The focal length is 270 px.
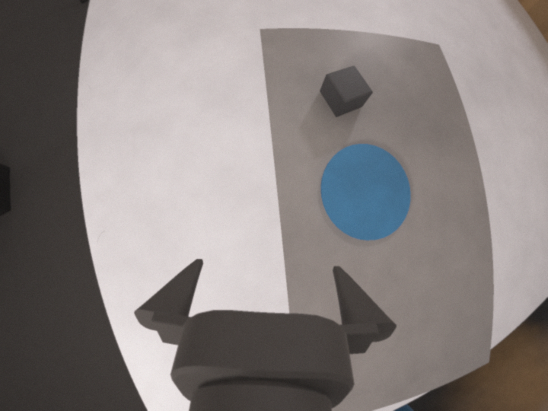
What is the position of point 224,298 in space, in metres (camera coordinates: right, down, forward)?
(-0.045, 0.085, 0.233)

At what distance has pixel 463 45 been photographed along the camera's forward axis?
29.9 cm

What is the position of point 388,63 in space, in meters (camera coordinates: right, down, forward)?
(0.141, -0.175, 0.279)

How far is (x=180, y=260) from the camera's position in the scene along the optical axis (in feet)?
0.77

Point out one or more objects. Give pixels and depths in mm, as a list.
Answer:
- block (345,90): 230 mm
- coaster (365,192): 249 mm

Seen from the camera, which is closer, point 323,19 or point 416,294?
point 416,294

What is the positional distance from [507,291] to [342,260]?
0.25 metres

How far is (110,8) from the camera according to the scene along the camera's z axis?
0.902 feet

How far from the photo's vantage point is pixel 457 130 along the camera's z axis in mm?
272

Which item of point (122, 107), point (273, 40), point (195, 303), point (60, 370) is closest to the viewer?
point (195, 303)

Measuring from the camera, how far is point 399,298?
0.24 m

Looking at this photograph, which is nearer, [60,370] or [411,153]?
[411,153]

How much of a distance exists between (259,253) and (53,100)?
1389 millimetres

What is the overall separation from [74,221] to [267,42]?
1022 millimetres

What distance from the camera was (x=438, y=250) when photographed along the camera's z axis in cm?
25.0

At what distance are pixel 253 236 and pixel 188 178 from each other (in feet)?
0.27

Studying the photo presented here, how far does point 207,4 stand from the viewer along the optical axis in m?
0.28

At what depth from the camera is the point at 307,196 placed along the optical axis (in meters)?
0.25
